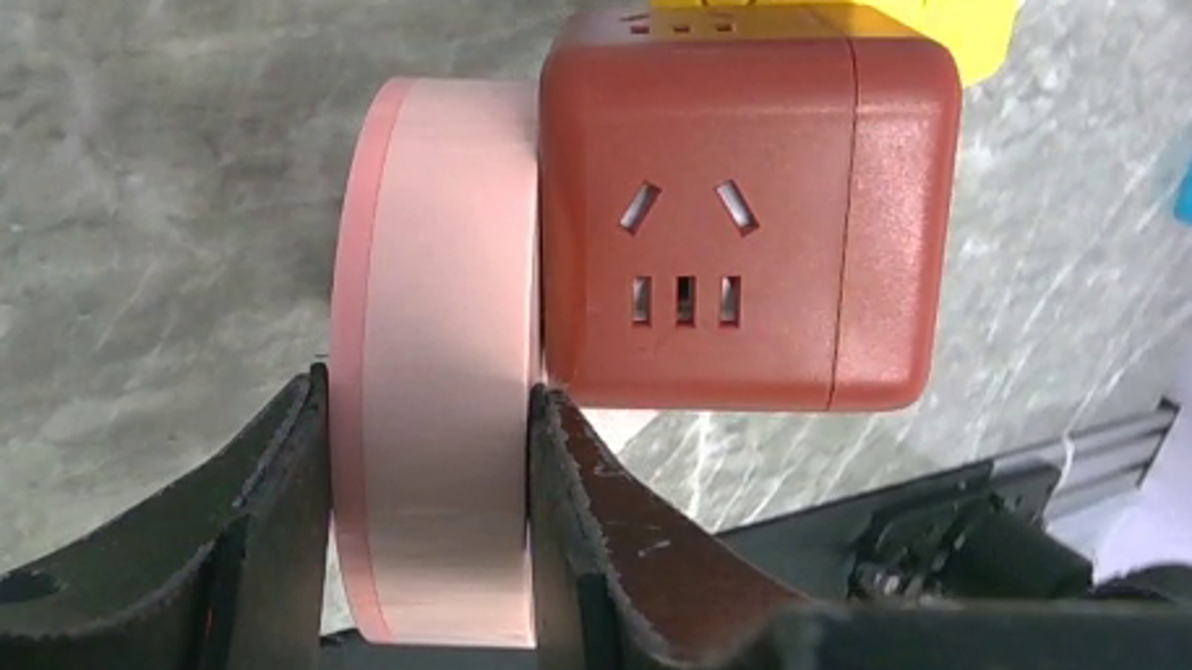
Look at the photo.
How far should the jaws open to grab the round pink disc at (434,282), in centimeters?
About 2.8 cm.

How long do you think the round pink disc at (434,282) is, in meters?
Somewhere around 0.087 m.

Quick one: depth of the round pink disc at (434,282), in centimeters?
14.0 cm from the camera.

